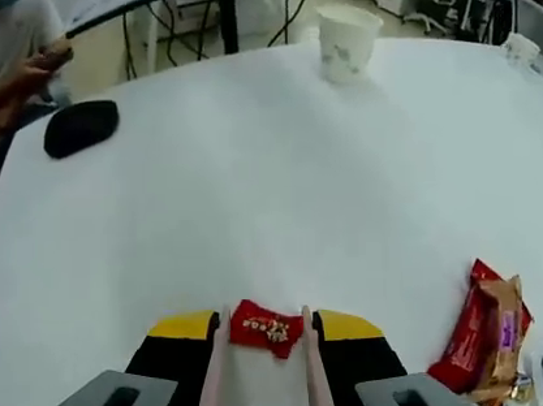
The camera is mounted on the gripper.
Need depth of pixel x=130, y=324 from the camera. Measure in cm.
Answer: 15.3 cm
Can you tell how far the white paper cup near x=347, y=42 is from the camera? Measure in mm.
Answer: 250 mm
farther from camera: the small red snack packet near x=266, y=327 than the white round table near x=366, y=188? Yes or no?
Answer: No
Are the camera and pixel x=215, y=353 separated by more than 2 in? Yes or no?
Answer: Yes
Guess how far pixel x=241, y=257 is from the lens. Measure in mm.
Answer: 183 mm
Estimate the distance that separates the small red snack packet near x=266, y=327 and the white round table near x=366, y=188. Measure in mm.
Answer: 133 mm
